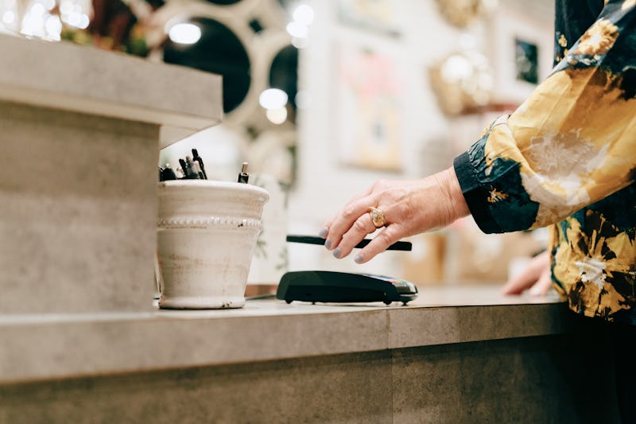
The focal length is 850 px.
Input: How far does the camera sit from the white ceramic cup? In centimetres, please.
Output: 96.0 centimeters
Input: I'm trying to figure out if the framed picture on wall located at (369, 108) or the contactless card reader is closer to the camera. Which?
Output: The contactless card reader
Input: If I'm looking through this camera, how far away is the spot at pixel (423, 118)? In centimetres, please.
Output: 348.2 centimeters
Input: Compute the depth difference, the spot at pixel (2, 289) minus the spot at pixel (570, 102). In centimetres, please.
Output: -17.6 centimeters
